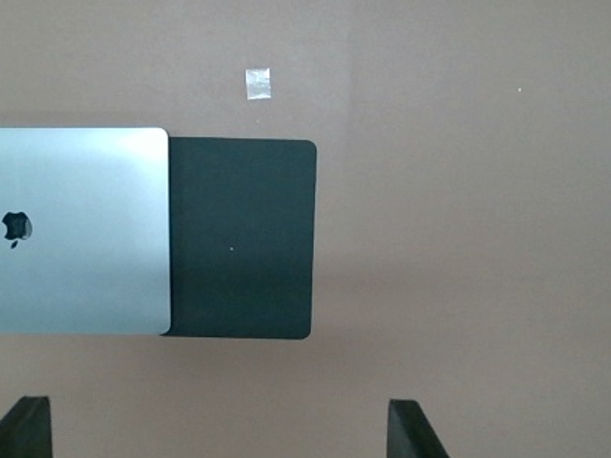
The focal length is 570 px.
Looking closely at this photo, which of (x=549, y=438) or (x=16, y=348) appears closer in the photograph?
(x=16, y=348)

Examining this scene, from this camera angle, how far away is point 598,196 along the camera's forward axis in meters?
0.61

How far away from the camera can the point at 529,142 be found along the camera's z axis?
0.60m

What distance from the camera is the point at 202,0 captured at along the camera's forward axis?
0.55m

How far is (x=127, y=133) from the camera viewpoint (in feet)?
1.80

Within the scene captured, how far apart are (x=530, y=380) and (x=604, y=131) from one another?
0.27 metres

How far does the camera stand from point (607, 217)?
24.18 inches

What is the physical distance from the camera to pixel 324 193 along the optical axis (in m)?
0.58

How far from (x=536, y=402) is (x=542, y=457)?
0.202 feet

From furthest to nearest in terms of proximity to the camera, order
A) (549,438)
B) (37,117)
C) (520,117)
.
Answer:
(549,438) → (520,117) → (37,117)

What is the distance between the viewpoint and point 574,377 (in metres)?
0.64

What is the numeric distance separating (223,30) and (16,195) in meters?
0.27

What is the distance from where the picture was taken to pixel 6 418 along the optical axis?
0.13 metres

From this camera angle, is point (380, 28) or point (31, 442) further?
point (380, 28)

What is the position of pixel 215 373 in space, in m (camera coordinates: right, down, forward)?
(-0.095, 0.151, 0.603)

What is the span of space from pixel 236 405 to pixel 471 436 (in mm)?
254

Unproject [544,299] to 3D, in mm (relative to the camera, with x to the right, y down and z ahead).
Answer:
(247, 73, 621)

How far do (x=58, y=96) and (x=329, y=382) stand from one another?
406 millimetres

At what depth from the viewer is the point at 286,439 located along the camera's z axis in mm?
620

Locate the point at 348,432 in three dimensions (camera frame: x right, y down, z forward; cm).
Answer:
(4.4, 21.5, 62.4)

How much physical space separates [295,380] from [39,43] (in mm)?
434

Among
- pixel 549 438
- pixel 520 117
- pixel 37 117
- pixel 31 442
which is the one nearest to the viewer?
pixel 31 442
